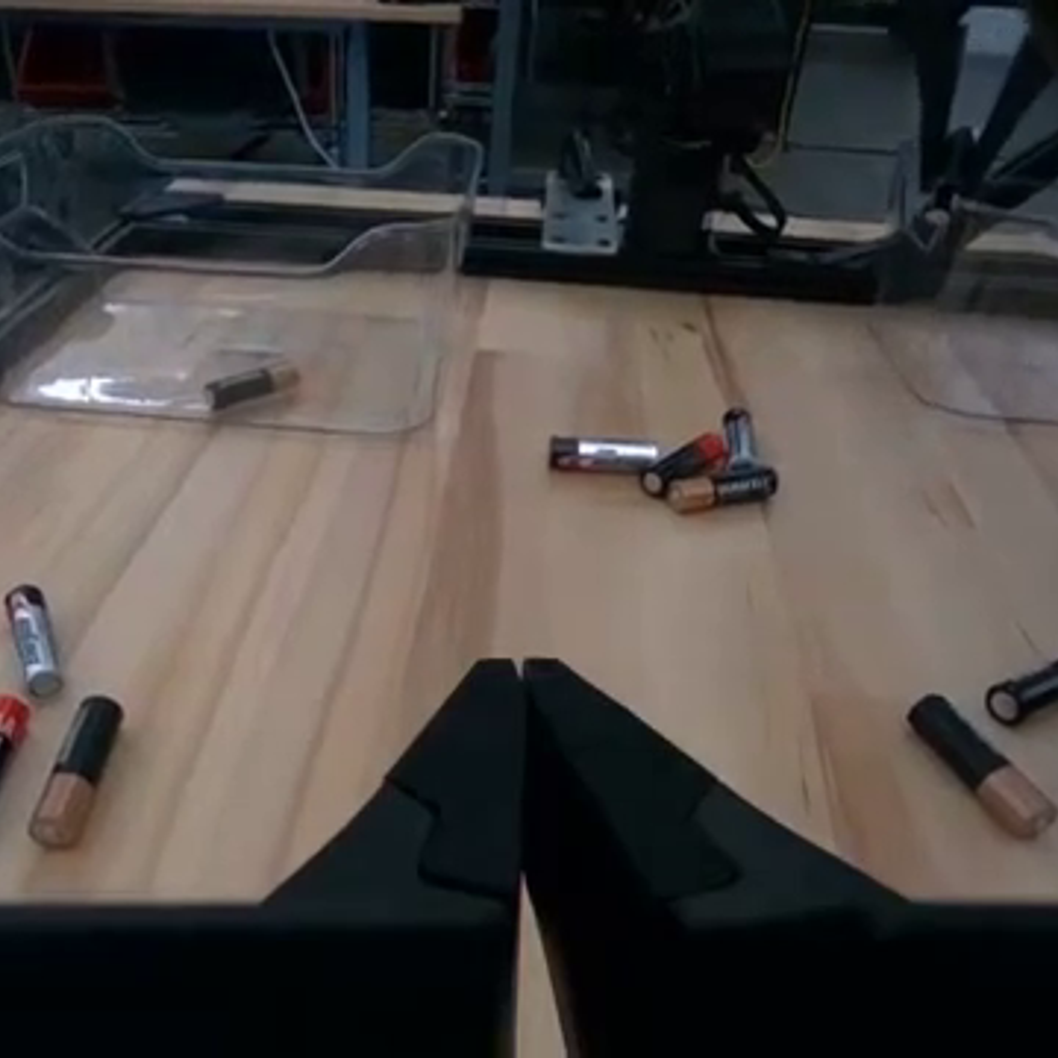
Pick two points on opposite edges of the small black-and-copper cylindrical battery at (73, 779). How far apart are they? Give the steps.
Physical span ≈ 4.8 cm
Opposite edges: (49, 844), (104, 698)
Span in the image = √((104 - 49)² + (844 - 698)²) = 156 px
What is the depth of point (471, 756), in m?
0.078
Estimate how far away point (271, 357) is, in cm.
44.4
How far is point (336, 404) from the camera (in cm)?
45.5
